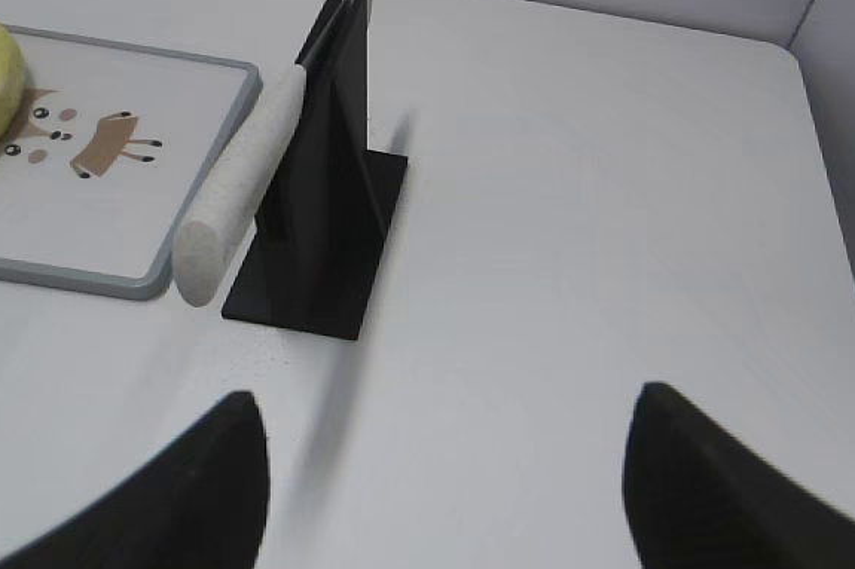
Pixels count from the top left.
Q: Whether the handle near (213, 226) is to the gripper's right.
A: No
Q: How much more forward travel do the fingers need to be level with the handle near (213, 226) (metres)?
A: Close to 0.149 metres.
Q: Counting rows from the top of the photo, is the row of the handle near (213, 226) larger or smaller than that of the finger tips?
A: The row number is smaller for the handle near (213, 226).
